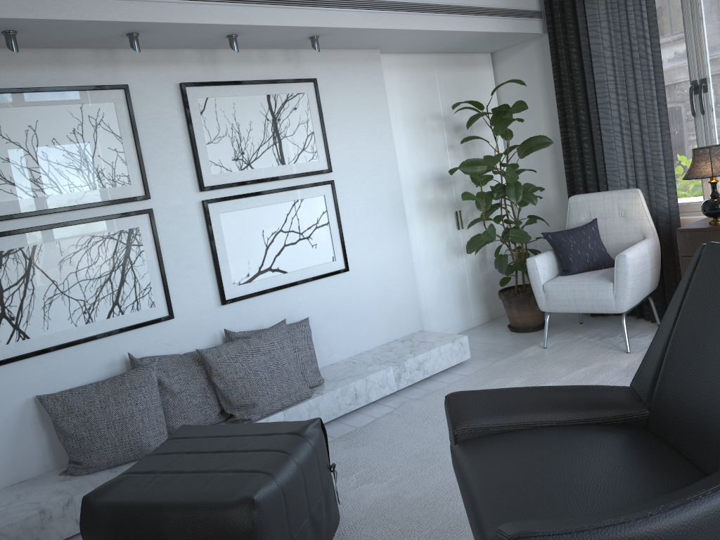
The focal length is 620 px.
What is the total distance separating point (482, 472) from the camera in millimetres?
1521

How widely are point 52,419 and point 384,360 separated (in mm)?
1623

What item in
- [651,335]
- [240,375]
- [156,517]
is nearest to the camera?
[156,517]

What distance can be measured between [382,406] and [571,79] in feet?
7.81

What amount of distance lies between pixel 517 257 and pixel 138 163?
2.56 metres

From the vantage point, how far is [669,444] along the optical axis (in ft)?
5.16

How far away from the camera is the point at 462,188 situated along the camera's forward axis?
430 cm

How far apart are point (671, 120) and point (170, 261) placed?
2.93 m

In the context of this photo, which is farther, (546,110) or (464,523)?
(546,110)

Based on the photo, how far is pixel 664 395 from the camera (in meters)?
1.60

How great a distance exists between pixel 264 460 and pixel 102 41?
1904mm

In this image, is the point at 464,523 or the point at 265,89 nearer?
the point at 464,523

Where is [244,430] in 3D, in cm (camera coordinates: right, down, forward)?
(-38, 61, 206)

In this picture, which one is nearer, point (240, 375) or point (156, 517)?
point (156, 517)

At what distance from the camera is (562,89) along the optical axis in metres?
4.03

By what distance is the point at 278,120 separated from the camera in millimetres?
3282

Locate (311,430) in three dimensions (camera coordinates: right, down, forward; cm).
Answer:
(-16, 60, 200)

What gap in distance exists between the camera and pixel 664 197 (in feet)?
11.9

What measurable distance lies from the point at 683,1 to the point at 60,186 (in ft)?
11.0

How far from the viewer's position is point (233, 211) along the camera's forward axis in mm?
3112

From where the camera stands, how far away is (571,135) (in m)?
3.97

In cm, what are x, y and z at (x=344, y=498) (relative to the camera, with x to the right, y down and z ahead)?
(-6, 92, 225)

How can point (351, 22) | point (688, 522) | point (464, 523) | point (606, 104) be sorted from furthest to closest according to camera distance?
1. point (606, 104)
2. point (351, 22)
3. point (464, 523)
4. point (688, 522)
